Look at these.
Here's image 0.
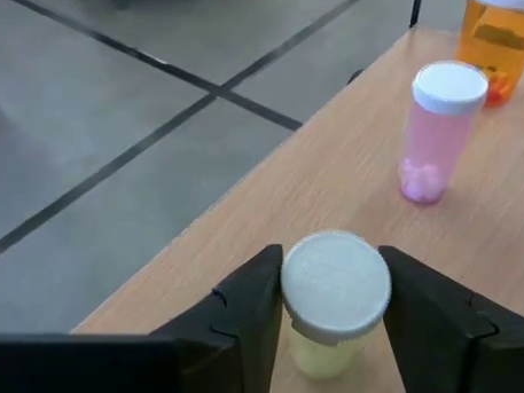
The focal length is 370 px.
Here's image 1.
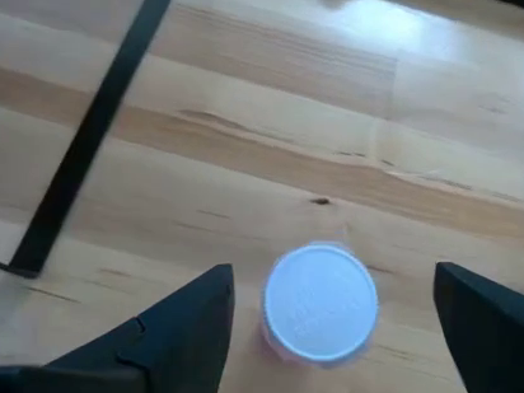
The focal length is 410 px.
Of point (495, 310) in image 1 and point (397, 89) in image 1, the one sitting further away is point (397, 89) in image 1.
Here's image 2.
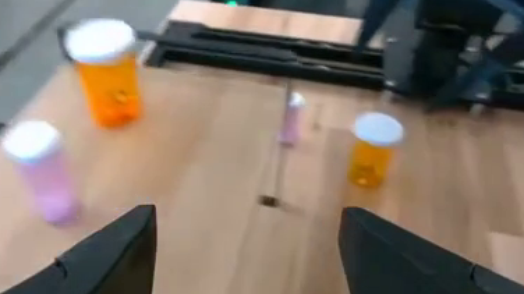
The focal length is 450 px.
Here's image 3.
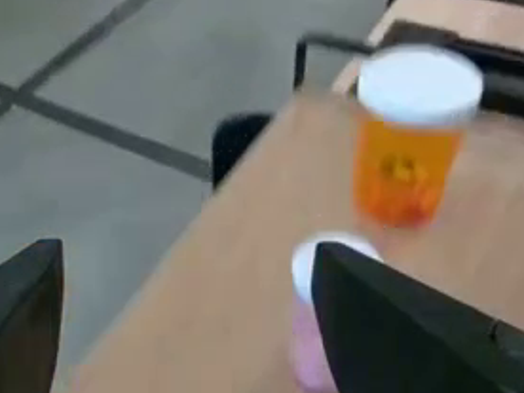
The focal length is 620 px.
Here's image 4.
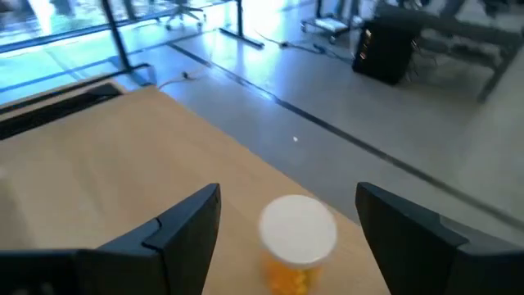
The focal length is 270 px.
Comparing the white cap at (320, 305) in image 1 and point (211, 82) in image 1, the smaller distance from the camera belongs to the white cap at (320, 305) in image 1.
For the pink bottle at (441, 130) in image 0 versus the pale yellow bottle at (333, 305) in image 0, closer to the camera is the pale yellow bottle.
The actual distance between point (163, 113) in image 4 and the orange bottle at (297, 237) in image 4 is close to twenty-six centimetres.
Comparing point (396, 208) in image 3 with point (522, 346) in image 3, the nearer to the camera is point (522, 346) in image 3.
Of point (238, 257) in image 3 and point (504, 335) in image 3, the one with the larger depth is point (238, 257) in image 3.
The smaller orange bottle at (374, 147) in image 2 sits forty-five centimetres from the camera.
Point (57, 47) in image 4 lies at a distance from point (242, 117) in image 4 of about two hundred twenty-one centimetres.
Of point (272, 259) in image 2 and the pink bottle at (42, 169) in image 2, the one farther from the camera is point (272, 259) in image 2.
